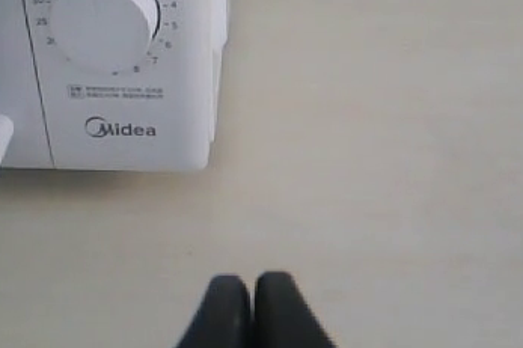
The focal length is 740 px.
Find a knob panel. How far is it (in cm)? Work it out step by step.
Pixel: (112, 9)
Endpoints: (54, 2), (154, 35)
Size in pixels = sqrt((154 - 54)^2 + (35 - 2)^2) = 105 px
True size ≈ 4.4 cm
Distance from the camera = focal length * true size / size in pixels = 740 * 4.4 / 105 = 31.0 cm
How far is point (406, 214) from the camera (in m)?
0.38
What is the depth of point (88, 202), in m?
0.39
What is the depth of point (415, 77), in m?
0.49
